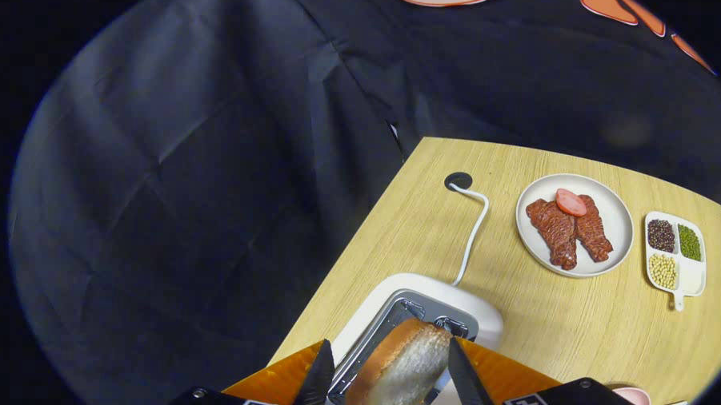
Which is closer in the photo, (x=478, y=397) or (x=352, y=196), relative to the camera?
(x=478, y=397)

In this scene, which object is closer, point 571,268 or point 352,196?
point 571,268

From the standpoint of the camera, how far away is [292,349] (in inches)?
14.77

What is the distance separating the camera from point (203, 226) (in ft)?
2.02

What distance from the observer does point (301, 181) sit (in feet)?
2.74

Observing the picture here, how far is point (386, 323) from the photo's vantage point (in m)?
0.19

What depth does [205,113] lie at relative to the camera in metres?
0.56

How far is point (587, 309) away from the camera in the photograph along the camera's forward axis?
0.720 feet

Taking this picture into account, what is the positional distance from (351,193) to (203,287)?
23.51 inches

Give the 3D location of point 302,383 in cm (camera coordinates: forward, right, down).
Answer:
(8.3, -2.7, 8.4)

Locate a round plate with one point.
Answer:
(617, 214)

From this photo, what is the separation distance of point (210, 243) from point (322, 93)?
578 mm

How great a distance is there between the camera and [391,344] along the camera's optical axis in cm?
12.6

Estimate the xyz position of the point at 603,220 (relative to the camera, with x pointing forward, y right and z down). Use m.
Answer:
(0.283, 0.382, 0.014)

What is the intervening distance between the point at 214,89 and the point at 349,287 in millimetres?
648

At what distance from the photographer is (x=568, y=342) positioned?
8.05 inches

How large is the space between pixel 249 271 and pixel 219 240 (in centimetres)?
15.2
